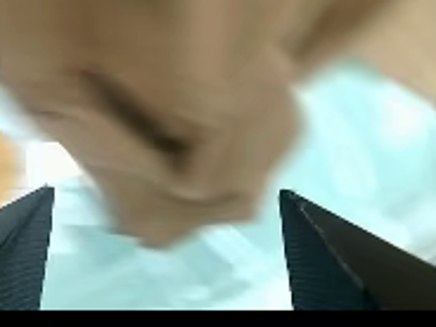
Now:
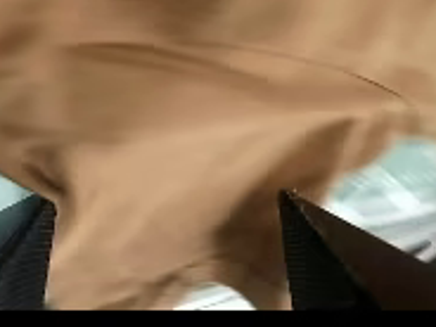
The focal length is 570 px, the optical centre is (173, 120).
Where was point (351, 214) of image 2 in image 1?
[245, 305]
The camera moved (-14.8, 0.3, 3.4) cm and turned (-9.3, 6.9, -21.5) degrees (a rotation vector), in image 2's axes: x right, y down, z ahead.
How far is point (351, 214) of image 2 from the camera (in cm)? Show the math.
Same point in image 1: (245, 305)
Lens distortion: small
Without the rotation = (245, 305) rotated by (9.3, -6.9, 21.5) degrees = (123, 209)
Disparity in x = 123 - 351 = -228 px
Pixels from centre = 123 - 173 = -50 px
Depth = (focal length * move right - pixels from centre * move ahead) / disparity = (570 * (-14.8) - (-50) * 3.4) / (-228) = (-8436 - (-170)) / (-228) = -8266 / (-228) = 36.3 cm
